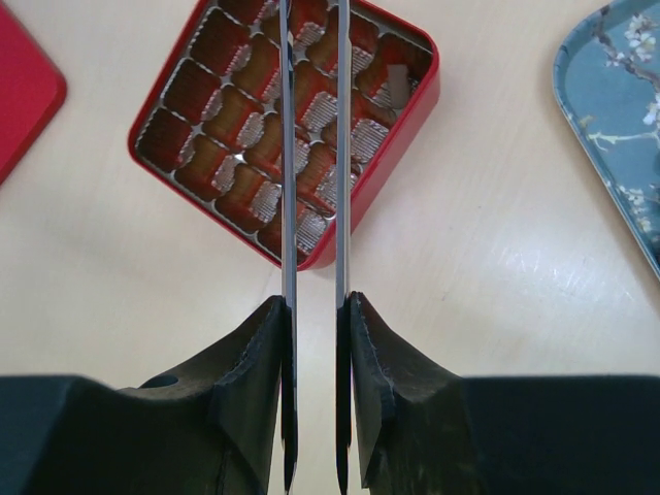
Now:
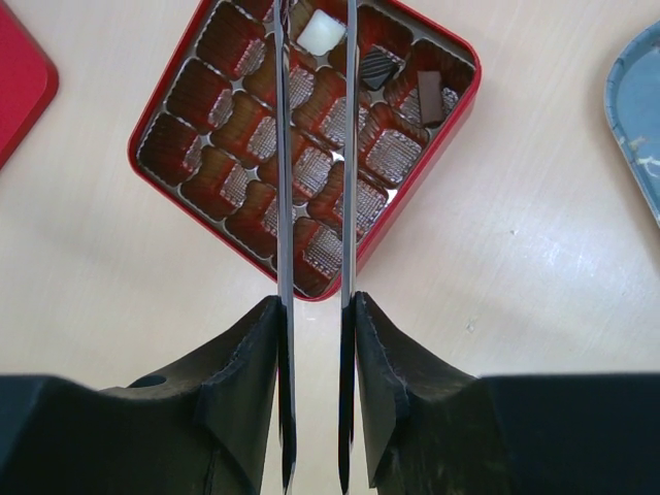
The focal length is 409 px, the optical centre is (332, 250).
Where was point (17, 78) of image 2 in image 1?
[28, 90]
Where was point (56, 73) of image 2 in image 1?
[64, 84]
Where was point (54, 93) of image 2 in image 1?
[61, 102]
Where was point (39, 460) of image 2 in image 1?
on the gripper
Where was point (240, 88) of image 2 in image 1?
[229, 82]
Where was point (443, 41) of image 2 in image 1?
[405, 33]
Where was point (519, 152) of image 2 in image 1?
[482, 134]
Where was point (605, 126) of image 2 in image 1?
[556, 106]
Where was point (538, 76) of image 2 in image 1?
[496, 67]
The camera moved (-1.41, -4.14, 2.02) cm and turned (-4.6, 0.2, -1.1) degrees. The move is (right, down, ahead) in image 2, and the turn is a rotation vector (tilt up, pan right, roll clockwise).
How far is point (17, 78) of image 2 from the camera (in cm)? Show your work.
Same point in image 1: (28, 90)
Lens distortion: small
Without the rotation = (28, 90) rotated by (4.6, -0.2, 1.1) degrees = (18, 44)
Parallax in y = 44 - 78 = -34 px
Pixels from centre = 44 - 250 = -206 px
Depth = (focal length · move down - pixels from centre · move ahead) / parallax = (409 · (-4.14) - (-206) · 2.02) / (-34) = (-1693.26 - (-416.12)) / (-34) = -1277.14 / (-34) = 37.6 cm
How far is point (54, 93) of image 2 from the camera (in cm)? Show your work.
Same point in image 1: (61, 102)
Lens distortion: small
Without the rotation = (61, 102) rotated by (4.6, -0.2, 1.1) degrees = (53, 58)
Parallax in y = 58 - 93 = -35 px
Pixels from centre = 58 - 250 = -192 px
Depth = (focal length · move down - pixels from centre · move ahead) / parallax = (409 · (-4.14) - (-192) · 2.02) / (-35) = (-1693.26 - (-387.84)) / (-35) = -1305.42 / (-35) = 37.3 cm
